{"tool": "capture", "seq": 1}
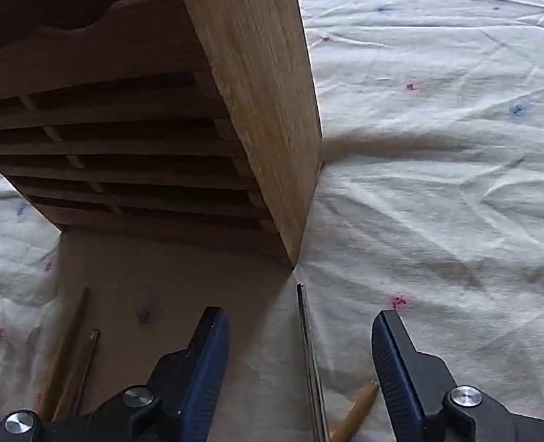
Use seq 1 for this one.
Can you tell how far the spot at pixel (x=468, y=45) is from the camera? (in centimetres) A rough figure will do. 21
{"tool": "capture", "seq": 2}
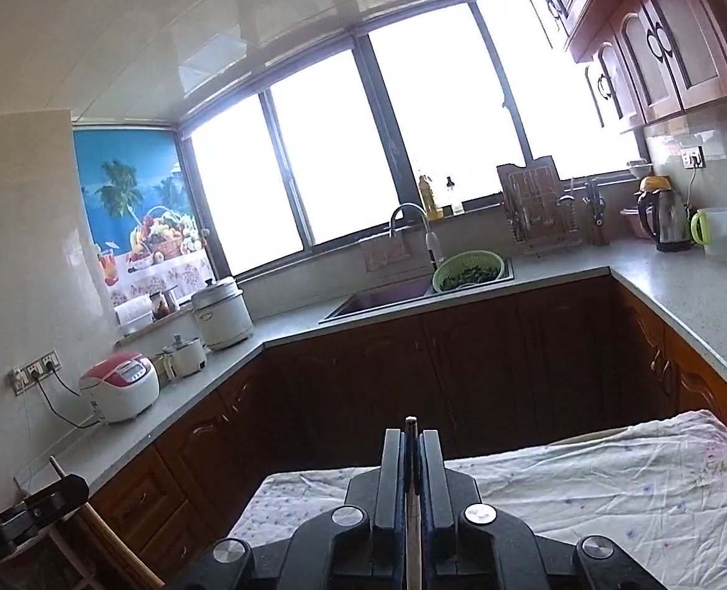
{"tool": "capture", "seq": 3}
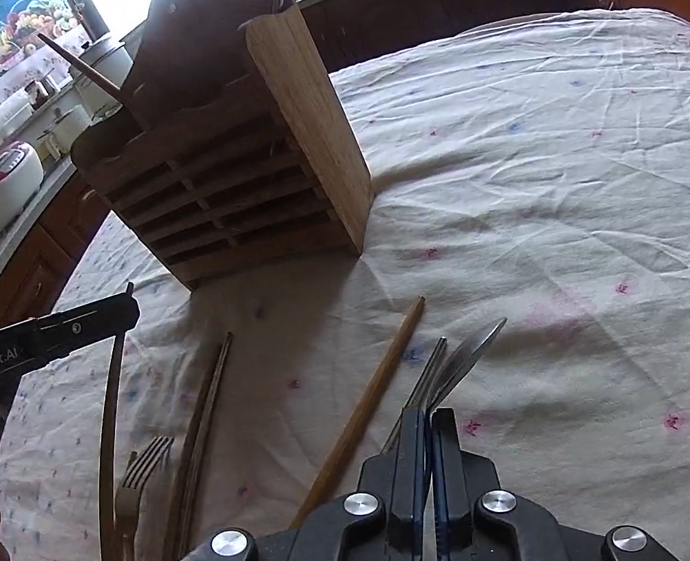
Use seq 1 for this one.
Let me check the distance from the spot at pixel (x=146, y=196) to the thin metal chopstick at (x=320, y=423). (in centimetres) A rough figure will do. 10
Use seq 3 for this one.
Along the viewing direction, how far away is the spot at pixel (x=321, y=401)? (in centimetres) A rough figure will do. 18
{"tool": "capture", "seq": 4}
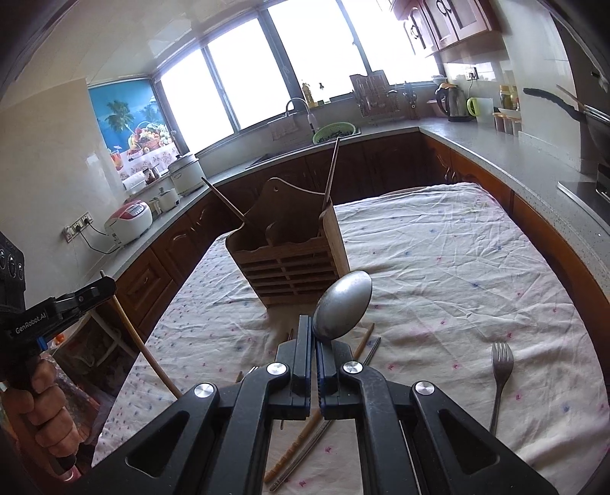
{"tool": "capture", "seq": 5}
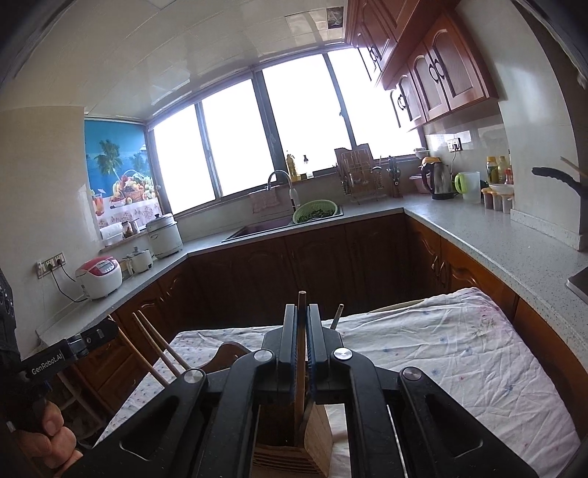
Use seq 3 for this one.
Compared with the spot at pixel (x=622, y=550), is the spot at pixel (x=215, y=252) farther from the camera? yep
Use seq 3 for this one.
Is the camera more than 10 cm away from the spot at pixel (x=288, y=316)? yep
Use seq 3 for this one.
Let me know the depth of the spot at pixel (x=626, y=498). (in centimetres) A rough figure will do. 10
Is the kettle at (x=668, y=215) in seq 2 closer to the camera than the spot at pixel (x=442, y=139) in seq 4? nope
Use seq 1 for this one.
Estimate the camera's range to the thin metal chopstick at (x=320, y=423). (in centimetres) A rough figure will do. 13
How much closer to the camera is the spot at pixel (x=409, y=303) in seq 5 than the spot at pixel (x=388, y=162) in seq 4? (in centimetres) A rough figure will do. 80
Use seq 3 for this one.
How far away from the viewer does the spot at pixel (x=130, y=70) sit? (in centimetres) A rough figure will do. 23
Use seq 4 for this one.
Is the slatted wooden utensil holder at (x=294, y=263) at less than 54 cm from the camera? yep
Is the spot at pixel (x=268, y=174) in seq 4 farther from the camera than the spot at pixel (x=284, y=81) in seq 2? nope
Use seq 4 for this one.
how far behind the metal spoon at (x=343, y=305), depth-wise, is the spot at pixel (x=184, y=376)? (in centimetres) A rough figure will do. 21
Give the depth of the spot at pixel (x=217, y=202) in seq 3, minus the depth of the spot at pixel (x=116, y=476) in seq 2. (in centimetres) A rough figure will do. -62
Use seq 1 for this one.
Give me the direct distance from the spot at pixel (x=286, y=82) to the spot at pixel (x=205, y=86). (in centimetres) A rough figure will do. 5
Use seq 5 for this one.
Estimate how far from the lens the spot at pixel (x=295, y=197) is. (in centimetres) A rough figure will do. 164
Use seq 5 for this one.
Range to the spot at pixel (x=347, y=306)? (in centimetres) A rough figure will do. 141
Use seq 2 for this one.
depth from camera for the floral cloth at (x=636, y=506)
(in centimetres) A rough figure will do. 31
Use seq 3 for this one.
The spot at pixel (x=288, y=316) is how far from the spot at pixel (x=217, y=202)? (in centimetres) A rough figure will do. 8
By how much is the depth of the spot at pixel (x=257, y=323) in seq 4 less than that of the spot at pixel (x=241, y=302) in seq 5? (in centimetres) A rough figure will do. 115
